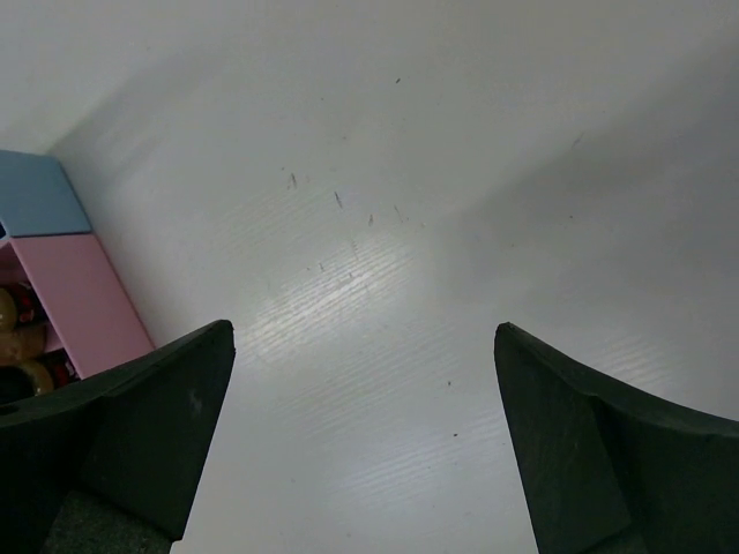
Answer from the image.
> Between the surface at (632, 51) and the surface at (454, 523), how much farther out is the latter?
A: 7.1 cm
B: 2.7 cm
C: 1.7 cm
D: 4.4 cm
A
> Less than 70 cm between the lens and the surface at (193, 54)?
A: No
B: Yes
B
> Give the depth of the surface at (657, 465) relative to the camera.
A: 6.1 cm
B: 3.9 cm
A
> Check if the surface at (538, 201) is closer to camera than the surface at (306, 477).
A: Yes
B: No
A
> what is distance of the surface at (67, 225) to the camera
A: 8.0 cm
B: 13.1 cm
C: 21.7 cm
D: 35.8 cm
D
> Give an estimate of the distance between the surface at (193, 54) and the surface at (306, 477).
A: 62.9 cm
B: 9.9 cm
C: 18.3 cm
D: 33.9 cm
D
